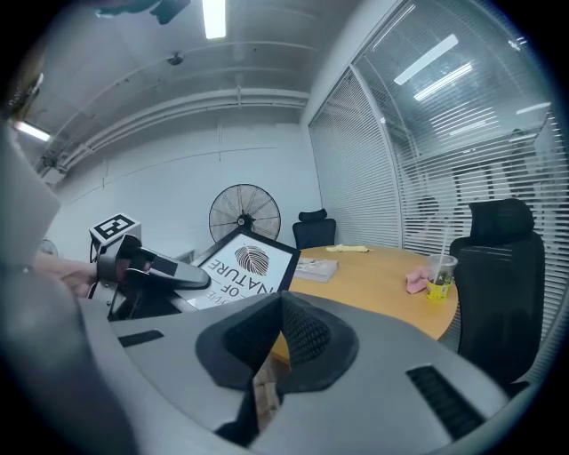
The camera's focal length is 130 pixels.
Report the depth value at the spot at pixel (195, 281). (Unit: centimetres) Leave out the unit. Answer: 14.5
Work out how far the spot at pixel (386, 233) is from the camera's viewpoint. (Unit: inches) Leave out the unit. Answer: 35.0
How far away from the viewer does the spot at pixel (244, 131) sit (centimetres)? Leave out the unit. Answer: 188.9
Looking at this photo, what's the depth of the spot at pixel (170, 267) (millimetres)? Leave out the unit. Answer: 138
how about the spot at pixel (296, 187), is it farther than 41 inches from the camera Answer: yes
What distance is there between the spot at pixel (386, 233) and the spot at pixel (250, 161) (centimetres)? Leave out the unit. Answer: 194.1
